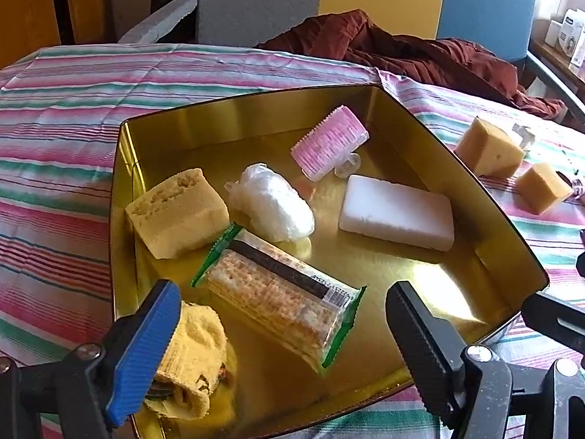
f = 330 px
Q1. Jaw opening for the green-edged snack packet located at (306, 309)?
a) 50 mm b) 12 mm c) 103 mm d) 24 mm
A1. a)

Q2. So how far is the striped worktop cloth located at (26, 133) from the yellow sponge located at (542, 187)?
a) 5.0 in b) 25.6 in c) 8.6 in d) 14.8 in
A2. b)

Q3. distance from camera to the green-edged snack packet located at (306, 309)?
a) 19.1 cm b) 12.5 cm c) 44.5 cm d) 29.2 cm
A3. a)

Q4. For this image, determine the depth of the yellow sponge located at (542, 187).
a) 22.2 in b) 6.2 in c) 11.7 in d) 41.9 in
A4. c)

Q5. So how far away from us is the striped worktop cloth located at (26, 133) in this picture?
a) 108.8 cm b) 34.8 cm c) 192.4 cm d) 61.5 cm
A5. b)

